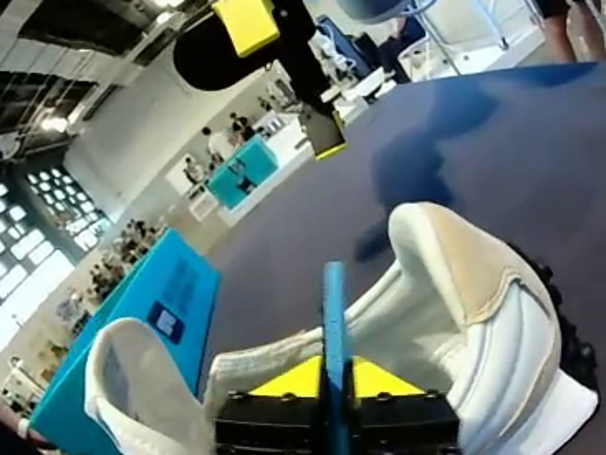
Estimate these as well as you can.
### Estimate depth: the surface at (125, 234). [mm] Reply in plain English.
About 7328 mm from the camera.

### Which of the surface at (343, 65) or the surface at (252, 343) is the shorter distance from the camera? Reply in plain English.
The surface at (252, 343) sits closer.

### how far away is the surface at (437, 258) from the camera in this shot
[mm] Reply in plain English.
97 mm, roughly.

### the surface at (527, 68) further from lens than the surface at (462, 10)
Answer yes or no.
No

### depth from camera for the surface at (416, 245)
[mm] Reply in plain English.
The surface at (416, 245) sits about 114 mm away.

